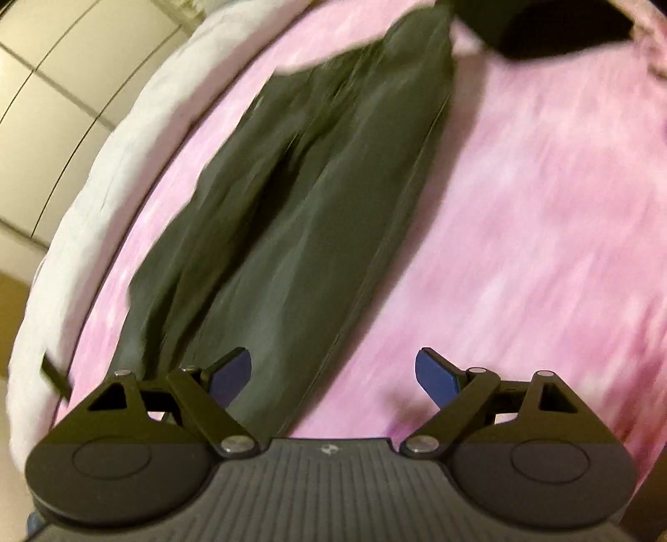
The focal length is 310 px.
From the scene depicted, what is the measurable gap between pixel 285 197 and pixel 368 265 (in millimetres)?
137

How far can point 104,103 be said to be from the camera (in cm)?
125.9

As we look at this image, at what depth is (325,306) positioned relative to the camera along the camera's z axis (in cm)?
23.1

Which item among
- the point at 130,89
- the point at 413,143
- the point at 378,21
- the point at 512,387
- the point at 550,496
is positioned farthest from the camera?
the point at 130,89

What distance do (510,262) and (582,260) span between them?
53 millimetres

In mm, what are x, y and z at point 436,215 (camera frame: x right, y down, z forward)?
(78, -53, 227)

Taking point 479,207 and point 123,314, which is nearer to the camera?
point 479,207

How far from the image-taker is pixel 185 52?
60.5cm

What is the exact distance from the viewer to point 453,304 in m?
0.198

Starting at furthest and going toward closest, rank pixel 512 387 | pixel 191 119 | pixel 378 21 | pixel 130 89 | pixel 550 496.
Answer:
pixel 130 89 > pixel 191 119 > pixel 378 21 > pixel 512 387 > pixel 550 496

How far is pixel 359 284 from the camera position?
0.230m

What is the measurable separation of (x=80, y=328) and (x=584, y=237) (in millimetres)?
952

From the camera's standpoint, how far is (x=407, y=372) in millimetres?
199

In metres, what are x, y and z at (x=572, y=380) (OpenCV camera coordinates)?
(0.142, 0.058, 0.139)

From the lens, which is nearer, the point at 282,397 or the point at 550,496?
the point at 550,496

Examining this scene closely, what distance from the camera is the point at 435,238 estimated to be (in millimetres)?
221

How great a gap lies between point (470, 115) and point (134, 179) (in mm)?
705

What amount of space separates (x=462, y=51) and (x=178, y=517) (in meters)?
0.472

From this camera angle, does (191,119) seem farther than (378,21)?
Yes

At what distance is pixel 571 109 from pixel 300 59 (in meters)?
0.524

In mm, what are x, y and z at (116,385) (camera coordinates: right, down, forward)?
(-65, 30, 71)

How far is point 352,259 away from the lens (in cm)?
23.3

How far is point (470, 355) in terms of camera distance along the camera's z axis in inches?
7.13
